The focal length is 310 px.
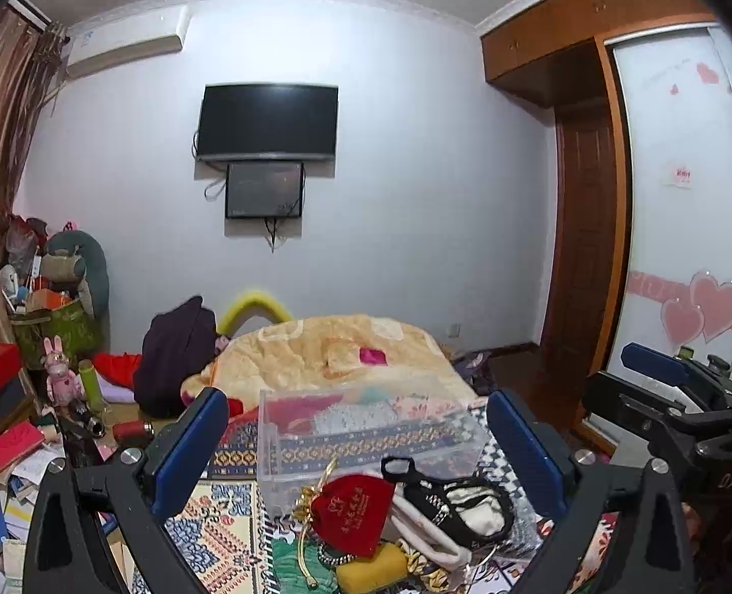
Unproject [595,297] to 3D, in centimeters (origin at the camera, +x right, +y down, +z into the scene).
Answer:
(162.3, -0.1, 176.7)

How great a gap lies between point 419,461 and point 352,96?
180.9cm

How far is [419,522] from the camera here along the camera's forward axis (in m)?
0.212

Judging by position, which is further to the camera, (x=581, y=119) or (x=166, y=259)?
(x=581, y=119)

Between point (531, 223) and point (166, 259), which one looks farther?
point (531, 223)

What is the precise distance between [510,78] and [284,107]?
4.996 ft

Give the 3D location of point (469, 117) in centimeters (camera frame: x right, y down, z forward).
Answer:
(70.0, -120.3, 175.6)

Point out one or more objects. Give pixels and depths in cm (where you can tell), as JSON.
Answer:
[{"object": "red drawstring pouch", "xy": [352, 505], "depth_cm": 22.5}, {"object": "patterned cloth", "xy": [217, 520], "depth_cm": 24.7}, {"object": "beige blanket", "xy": [328, 354], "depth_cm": 90.7}, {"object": "clear plastic box", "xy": [358, 430]}]

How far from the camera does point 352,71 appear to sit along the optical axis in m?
1.475

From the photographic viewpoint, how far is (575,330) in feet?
6.393

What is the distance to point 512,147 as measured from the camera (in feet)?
6.248

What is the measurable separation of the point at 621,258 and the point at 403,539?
1428mm

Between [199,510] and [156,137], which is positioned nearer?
[199,510]

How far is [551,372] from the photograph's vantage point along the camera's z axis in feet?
6.517

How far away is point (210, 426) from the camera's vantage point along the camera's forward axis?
0.091m

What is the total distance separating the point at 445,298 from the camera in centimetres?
199.4

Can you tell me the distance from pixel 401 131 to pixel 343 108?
1.215ft

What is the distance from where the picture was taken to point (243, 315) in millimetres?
1612
